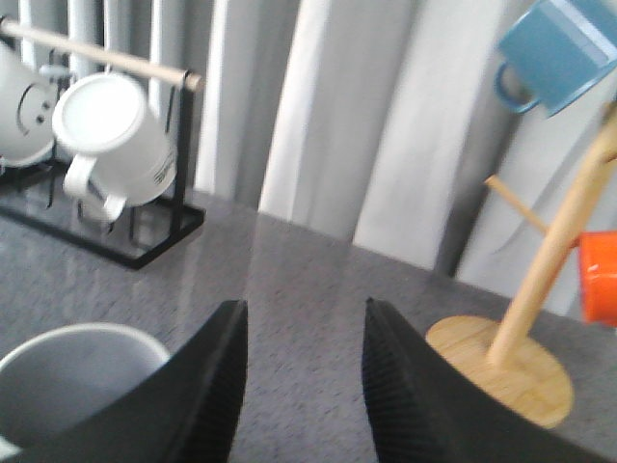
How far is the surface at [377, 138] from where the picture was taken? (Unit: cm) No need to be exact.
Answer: roughly 58 centimeters
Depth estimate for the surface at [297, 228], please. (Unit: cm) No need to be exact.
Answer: roughly 62 centimeters
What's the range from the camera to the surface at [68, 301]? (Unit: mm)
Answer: roughly 416 millimeters
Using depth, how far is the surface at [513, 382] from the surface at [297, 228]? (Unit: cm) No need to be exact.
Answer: roughly 31 centimeters
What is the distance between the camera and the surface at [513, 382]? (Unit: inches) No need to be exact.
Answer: roughly 16 inches
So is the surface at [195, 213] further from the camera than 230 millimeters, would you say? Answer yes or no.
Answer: yes
